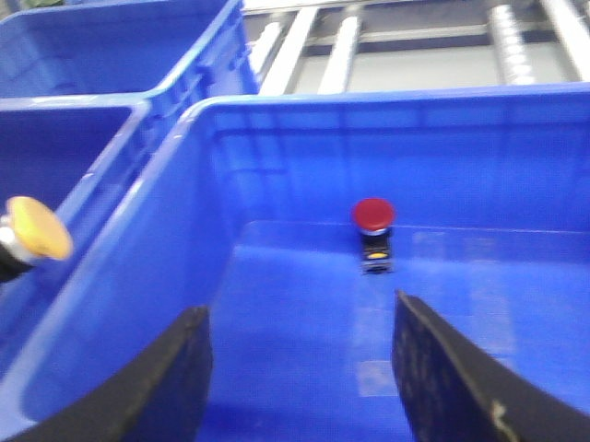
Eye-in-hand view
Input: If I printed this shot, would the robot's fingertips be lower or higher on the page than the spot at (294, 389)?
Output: higher
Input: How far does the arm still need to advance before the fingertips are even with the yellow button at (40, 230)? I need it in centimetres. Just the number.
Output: 13.0
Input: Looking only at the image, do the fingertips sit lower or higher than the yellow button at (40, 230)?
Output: lower
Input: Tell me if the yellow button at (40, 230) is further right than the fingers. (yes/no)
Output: no
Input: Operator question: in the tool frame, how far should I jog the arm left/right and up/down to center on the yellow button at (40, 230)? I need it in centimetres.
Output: left: 13.8; down: 2.5
